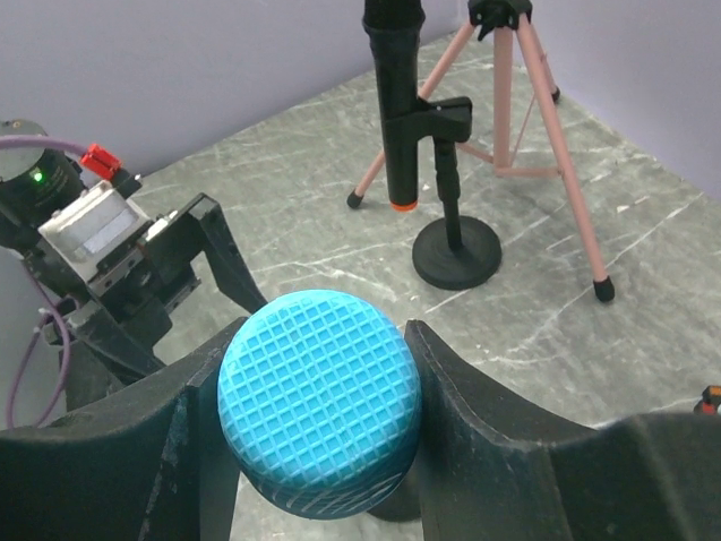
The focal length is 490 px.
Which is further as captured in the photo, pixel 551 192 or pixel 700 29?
pixel 551 192

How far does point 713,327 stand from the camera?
0.51 m

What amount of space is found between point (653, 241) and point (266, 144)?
0.60 metres

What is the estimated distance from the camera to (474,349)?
550 mm

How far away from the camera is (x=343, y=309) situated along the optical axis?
0.11 metres

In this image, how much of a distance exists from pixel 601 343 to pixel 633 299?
67mm

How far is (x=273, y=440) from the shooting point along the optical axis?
0.309ft

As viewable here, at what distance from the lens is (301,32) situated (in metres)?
0.85

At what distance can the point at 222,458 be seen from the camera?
10.3 cm

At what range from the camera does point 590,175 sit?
0.66 metres

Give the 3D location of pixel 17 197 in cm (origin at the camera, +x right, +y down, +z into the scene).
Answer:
(-22.1, -4.7, 30.8)

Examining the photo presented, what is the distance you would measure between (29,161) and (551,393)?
49.2 cm

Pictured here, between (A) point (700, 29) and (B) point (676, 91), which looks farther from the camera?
(B) point (676, 91)

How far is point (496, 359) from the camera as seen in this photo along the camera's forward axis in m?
0.54

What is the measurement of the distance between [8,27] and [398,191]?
0.61m

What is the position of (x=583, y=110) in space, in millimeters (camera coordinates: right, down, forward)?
(331, -238, 733)

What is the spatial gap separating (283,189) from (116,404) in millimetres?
708

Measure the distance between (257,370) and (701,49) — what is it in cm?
64.0

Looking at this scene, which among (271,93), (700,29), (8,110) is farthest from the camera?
(271,93)

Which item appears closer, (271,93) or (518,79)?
(518,79)

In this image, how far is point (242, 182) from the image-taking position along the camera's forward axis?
798 mm

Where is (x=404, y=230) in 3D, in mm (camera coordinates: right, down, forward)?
(59, -55, 669)

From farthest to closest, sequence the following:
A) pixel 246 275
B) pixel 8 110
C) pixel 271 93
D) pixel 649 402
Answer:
pixel 271 93, pixel 8 110, pixel 649 402, pixel 246 275
